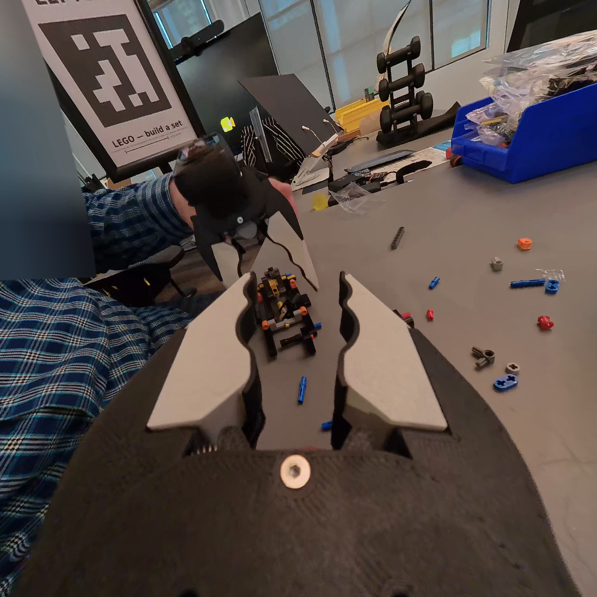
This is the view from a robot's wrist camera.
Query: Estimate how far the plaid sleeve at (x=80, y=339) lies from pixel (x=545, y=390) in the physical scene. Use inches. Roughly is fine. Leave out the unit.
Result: 15
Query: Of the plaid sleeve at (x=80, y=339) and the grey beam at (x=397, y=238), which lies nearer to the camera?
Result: plaid sleeve
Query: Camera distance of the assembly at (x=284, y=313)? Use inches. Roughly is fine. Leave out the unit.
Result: 12
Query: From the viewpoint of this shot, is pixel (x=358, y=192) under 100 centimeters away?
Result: Yes
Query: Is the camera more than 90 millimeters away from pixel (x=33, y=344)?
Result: Yes
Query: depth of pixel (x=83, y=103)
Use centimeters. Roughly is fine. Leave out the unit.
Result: 48
